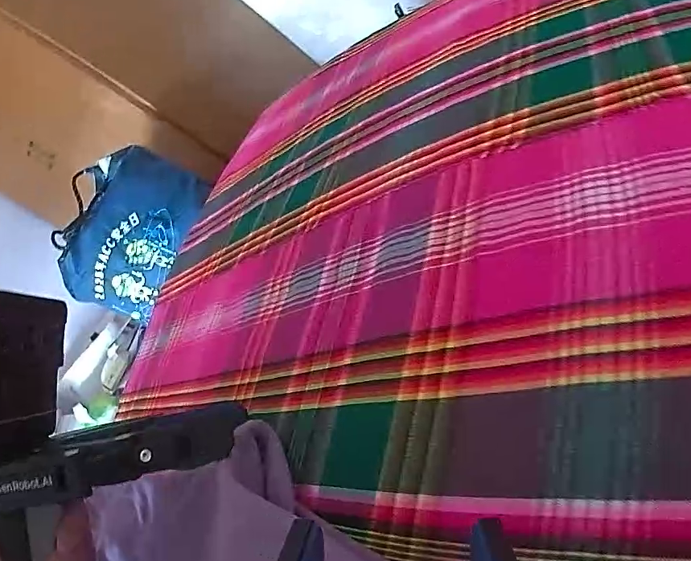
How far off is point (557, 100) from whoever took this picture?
22.6 centimetres
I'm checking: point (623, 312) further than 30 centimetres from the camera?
No
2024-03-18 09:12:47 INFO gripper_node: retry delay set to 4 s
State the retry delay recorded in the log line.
4 seconds
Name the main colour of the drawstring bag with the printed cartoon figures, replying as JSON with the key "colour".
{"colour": "blue"}
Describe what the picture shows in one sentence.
A colourful plaid fabric covers a large surface, with a printed bag near a wooden panel on the left and part of a black device in the foreground.
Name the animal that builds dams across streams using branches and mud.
The beaver
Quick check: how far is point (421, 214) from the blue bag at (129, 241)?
70.0 centimetres
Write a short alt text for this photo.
A brightly striped plaid cloth fills most of the view beside a printed bag and a black gripper device.
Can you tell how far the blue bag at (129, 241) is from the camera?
81.0 centimetres
